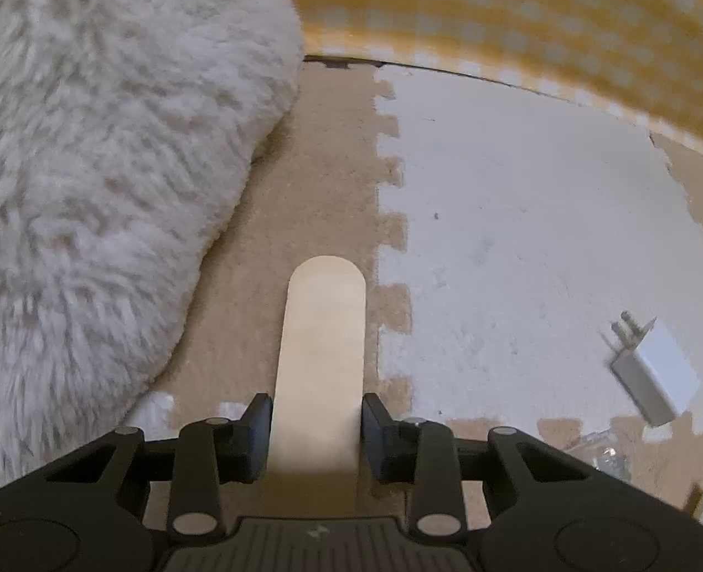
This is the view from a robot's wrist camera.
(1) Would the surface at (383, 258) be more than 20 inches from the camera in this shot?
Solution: No
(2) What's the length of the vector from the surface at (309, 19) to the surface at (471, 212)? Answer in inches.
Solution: 8.5
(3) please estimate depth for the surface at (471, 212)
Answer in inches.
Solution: 9.2
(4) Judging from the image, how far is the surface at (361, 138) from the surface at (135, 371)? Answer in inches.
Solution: 7.8
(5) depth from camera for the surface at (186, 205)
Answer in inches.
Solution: 5.6
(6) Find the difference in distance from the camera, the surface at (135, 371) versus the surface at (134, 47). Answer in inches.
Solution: 1.3
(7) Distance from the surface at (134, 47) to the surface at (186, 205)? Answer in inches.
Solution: 2.4
